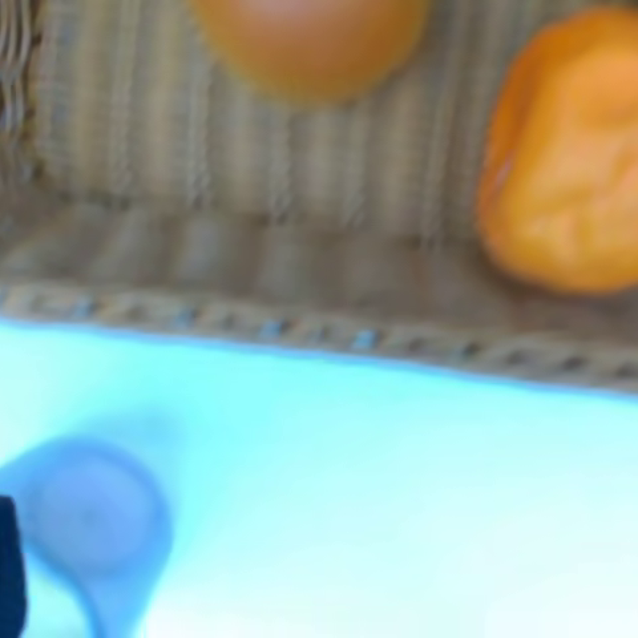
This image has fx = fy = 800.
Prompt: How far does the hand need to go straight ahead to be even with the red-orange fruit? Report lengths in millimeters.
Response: 114 millimetres

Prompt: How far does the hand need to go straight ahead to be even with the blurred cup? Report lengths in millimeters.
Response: 131 millimetres

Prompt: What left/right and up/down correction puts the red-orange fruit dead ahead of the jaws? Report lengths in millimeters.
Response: left 5 millimetres and up 63 millimetres

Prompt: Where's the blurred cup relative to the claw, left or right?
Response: left

